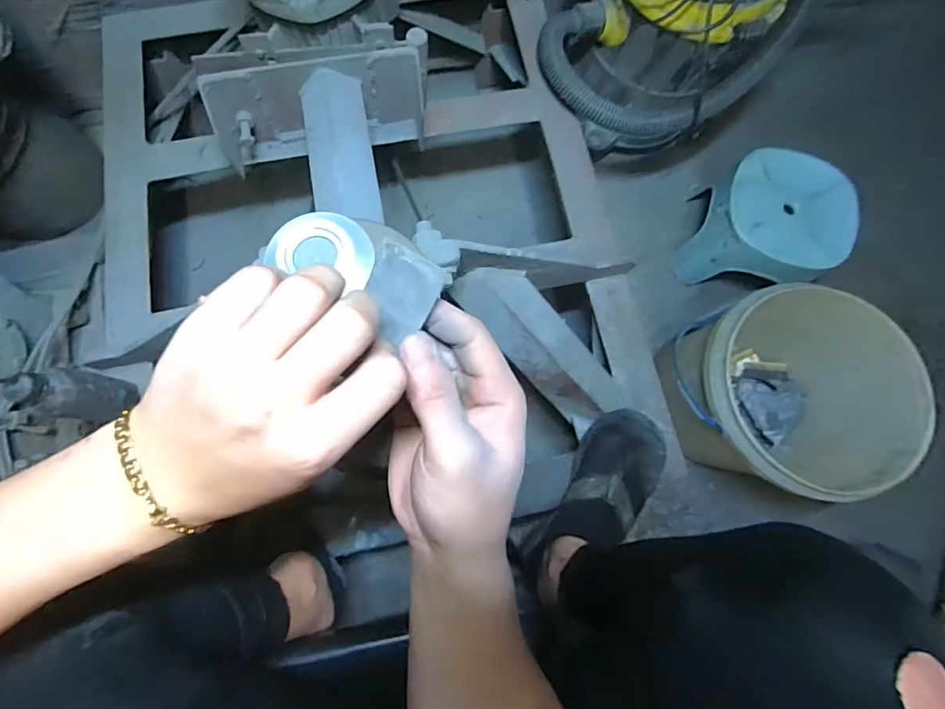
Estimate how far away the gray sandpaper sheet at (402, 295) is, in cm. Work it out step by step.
Endpoints: (398, 233), (398, 349)
Physical span ≈ 5.4 cm
Span in the image = 349 − 233 = 116 px
Focal length ≈ 500 px
Depth = focal length × physical span ÷ span in the image = 500 × 5.4 ÷ 116 = 23.3 cm
